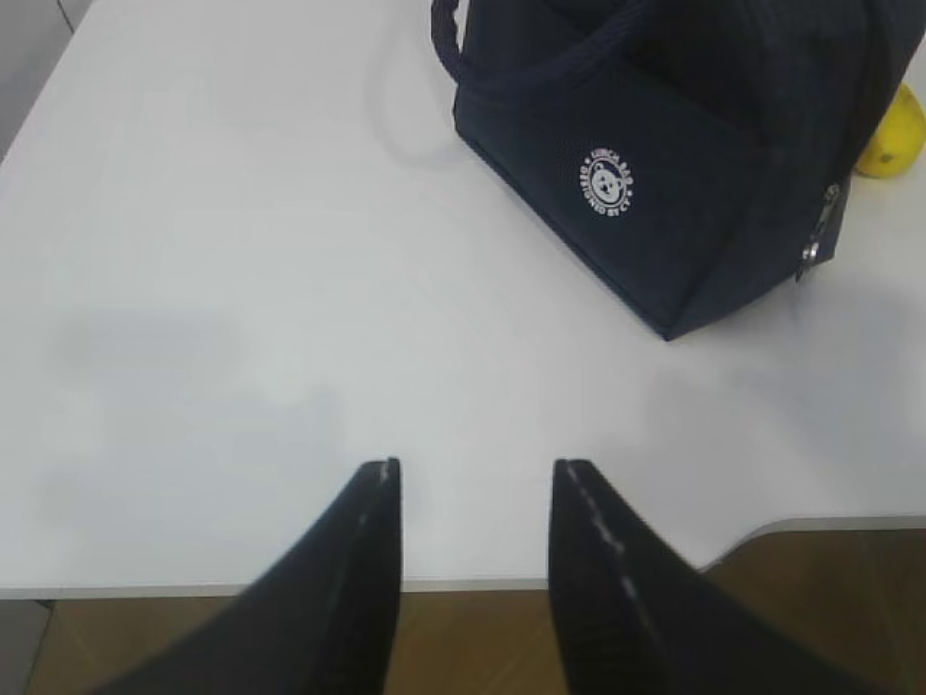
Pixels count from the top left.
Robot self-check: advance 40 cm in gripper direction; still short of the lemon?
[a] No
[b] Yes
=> a
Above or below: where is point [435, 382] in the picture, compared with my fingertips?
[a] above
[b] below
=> a
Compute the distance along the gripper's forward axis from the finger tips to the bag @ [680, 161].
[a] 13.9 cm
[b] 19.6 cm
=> b
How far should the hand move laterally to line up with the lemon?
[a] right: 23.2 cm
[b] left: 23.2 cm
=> a
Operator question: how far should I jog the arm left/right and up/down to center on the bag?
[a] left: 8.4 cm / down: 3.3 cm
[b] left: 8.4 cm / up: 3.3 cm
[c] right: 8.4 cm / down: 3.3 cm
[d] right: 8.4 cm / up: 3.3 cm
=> d
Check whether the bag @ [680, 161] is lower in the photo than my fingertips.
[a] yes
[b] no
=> b
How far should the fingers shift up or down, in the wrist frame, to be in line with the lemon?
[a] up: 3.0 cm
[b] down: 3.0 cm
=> a
